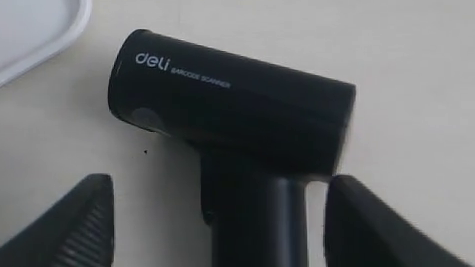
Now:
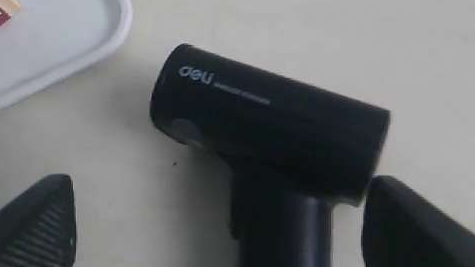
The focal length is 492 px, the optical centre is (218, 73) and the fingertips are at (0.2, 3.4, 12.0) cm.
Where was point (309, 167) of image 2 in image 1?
[277, 148]
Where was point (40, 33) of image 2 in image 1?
out of view
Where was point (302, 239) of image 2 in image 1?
[275, 223]
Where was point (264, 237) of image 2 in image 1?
[236, 223]
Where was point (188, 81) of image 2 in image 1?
[145, 68]
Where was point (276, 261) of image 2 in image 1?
[250, 246]
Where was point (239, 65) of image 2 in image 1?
[197, 48]
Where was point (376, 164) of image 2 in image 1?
[343, 141]
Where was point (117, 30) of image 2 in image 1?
[77, 18]
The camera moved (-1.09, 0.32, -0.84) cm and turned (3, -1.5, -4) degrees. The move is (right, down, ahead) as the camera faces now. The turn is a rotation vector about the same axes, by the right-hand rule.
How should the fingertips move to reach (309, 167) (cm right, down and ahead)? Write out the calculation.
Same point in image 1: (277, 148)
Lens distortion: small
Without the rotation = (277, 148) rotated by (-3, 1.5, 4) degrees = (284, 179)
Disparity in x = 284 − 309 = -25 px
Pixels from centre = 284 − 218 = 66 px
Depth = (focal length × move right − pixels from centre × move ahead) ÷ disparity = (492 × (-1.09) − 66 × (-0.84)) ÷ (-25) = (-536.28 − (-55.44)) ÷ (-25) = -480.84 ÷ (-25) = 19.2 cm
Right of the camera = (x − centre x) × depth ÷ focal length = (309 − 218) × 19.2 ÷ 492 = 3.6 cm
Down from the camera = (y − centre y) × depth ÷ focal length = (167 − 73) × 19.2 ÷ 492 = 3.7 cm
Offset = (right, down, depth) − fingertips = (3.6, 3.7, 19.2) − (0.2, 3.4, 12.0) = (3.4, 0.3, 7.2) cm
Between the fingers? no
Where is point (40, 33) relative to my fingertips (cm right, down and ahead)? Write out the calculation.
Same point in image 1: out of view, so can't triangulate
Depth by eye ≈ 31.2 cm
Right of the camera = (x − centre x) × depth ÷ focal length = (40 − 218) × 31.2 ÷ 492 = -11.3 cm
Down from the camera = (y − centre y) × depth ÷ focal length = (33 − 73) × 31.2 ÷ 492 = -2.5 cm
Offset = (right, down, depth) − fingertips = (-11.3, -2.5, 31.2) − (0.2, 3.4, 12.0) = (-11.5, -5.9, 19.2) cm
Between the fingers? no
